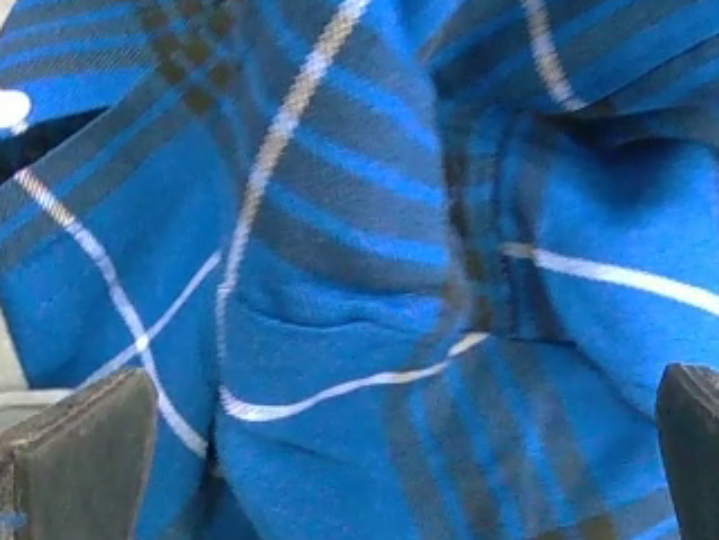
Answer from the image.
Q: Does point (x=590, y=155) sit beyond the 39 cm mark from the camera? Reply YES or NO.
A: NO
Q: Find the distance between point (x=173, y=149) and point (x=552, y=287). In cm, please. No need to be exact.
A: around 11 cm
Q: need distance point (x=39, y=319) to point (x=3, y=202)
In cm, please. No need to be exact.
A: around 3 cm
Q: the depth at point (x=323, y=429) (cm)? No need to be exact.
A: around 18 cm
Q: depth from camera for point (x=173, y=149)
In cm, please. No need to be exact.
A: around 24 cm
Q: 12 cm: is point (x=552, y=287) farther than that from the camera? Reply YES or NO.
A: YES
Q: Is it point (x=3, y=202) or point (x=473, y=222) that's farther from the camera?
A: point (x=3, y=202)
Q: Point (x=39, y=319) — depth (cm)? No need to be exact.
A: around 24 cm
